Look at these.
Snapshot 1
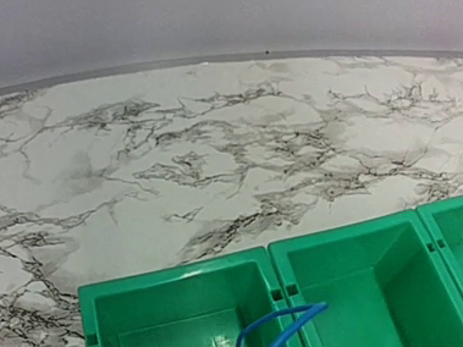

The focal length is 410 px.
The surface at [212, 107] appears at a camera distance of 45.1 cm.
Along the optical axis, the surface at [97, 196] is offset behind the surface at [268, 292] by 12.7 cm.
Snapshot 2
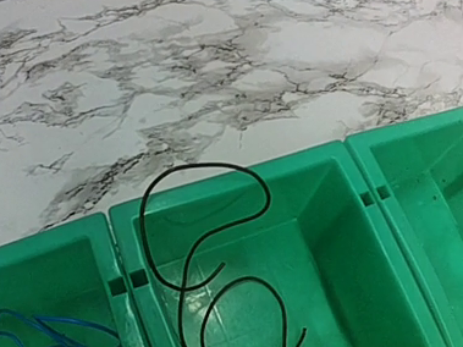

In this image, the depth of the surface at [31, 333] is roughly 21.1 cm.
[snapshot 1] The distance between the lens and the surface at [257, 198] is 37.9 cm.
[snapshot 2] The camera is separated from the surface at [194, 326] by 22.7 cm.
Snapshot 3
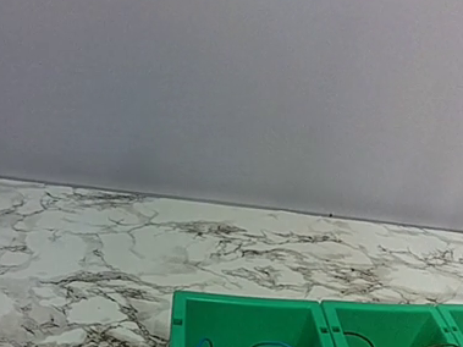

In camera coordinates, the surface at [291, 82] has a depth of 57.4 cm.
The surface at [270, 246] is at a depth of 53.4 cm.
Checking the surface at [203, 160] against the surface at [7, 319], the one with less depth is the surface at [7, 319].
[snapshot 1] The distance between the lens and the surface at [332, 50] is 56.1 cm.
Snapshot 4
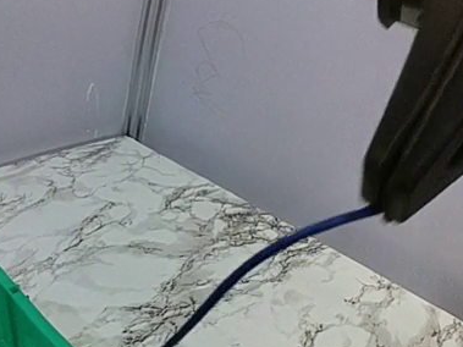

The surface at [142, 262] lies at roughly 44.8 cm from the camera.
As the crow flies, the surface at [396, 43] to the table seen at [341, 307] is 35.0 cm.
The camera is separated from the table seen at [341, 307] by 45.2 cm.
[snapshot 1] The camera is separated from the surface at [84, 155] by 39.4 cm.
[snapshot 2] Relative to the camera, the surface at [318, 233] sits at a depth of 23.9 cm.
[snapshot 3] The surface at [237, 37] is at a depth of 54.3 cm.
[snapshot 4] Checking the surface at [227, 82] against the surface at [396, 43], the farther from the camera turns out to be the surface at [227, 82].
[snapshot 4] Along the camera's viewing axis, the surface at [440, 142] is 6.7 cm out.
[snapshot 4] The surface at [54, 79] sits 61.8 cm from the camera.
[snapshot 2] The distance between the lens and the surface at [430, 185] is 29.2 cm.
